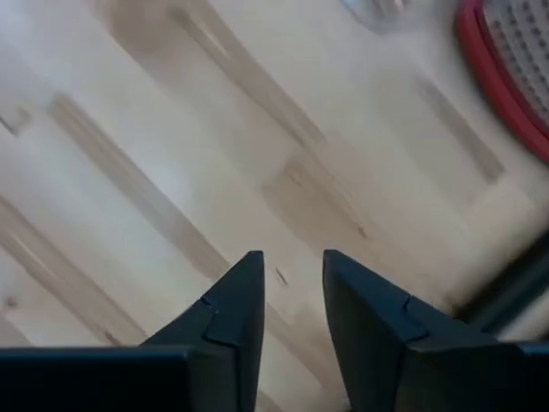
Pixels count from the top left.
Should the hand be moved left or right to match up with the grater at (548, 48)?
right
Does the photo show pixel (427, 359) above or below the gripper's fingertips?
below
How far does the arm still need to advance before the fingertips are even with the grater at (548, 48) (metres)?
0.108 meters
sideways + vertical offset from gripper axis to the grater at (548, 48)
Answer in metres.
0.132 meters to the right; 0.064 meters up
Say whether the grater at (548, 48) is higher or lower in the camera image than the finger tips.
higher
